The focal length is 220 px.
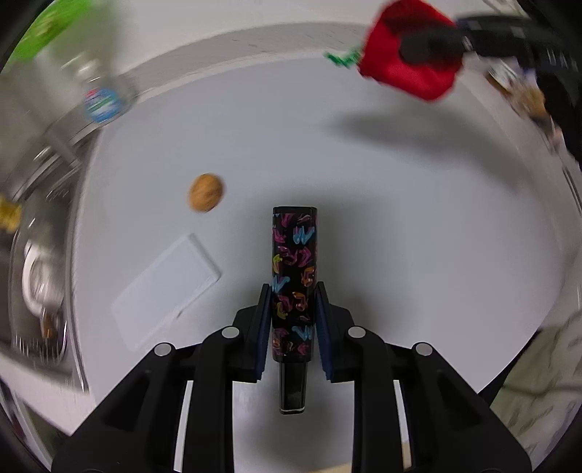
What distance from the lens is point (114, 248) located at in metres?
0.174

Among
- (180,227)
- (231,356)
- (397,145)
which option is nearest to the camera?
(231,356)

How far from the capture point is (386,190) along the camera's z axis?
0.189 m

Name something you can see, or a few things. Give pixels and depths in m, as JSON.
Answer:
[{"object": "grey counter", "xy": [400, 218], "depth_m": 0.180}, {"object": "red bag", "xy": [393, 76], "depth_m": 0.084}]

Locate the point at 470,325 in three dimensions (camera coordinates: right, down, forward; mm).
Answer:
(168, 83, 146)

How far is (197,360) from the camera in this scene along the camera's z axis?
0.061 meters

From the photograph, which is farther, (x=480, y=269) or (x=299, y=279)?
(x=480, y=269)

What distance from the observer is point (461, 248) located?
0.557 feet

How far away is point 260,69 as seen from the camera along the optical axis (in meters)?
0.260

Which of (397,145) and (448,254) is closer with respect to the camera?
(448,254)

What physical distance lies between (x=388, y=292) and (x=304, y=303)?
3.45 inches

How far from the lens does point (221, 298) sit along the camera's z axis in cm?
16.0

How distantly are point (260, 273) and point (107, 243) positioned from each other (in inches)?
6.69

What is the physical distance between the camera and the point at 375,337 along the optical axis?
74mm

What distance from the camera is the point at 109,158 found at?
0.216 m

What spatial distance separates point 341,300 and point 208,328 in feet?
0.341

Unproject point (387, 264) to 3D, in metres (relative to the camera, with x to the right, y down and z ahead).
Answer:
(0.078, 0.023, 0.167)

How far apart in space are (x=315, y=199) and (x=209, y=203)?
0.290 ft
